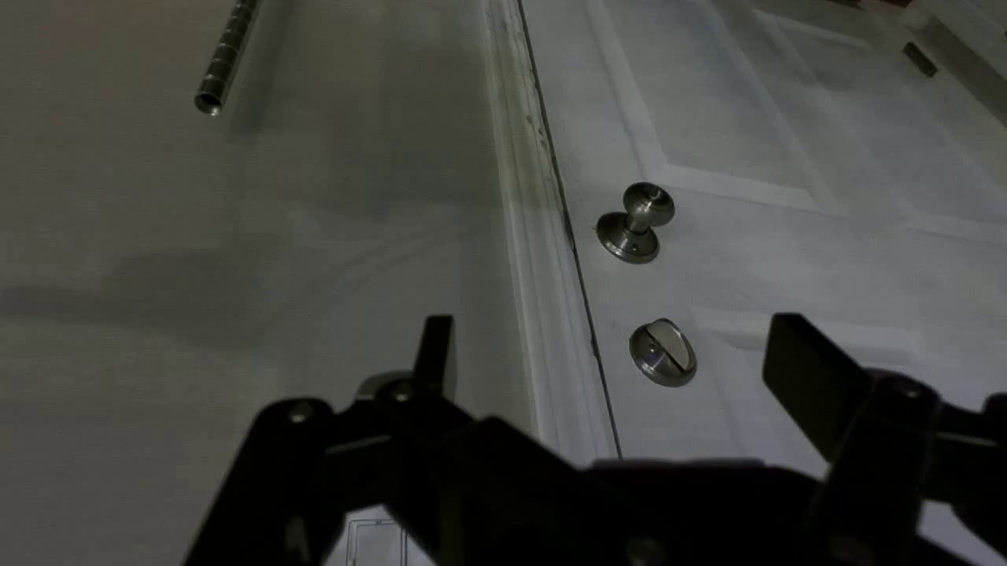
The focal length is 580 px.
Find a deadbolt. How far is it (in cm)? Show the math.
Location: (663, 352)
Edges: (642, 325), (685, 384)
Size in pixels = sqrt((685 - 642)**2 + (384 - 325)**2) = 73 px
True size ~ 6.2 cm
Depth = focal length * true size / size in pixels = 580 * 6.2 / 73 = 49.3 cm
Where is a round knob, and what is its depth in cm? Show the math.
Location: (647, 206)
Edges: (625, 210), (672, 199)
Size in pixels = sqrt((672 - 625)**2 + (210 - 199)**2) = 48 px
True size ~ 4.7 cm
Depth = focal length * true size / size in pixels = 580 * 4.7 / 48 = 56.8 cm
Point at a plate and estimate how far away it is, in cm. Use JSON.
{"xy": [377, 544], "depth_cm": 34.0}
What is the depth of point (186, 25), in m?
0.59
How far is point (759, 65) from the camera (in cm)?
101.3
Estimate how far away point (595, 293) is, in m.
0.54
